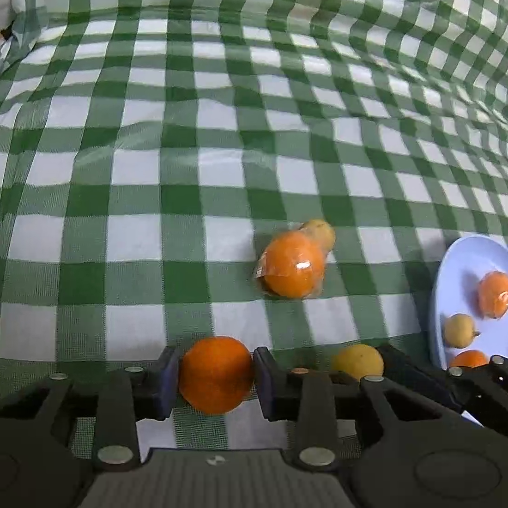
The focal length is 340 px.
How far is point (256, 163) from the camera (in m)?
0.255
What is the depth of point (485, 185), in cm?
31.7
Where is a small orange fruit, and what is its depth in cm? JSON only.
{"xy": [216, 371], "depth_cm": 13.9}
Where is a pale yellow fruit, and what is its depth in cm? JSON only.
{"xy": [359, 360], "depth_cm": 16.1}
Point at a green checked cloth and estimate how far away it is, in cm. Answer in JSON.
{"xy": [93, 206], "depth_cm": 21.1}
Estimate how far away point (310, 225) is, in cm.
22.3
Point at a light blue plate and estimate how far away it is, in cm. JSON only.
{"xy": [472, 256], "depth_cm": 24.7}
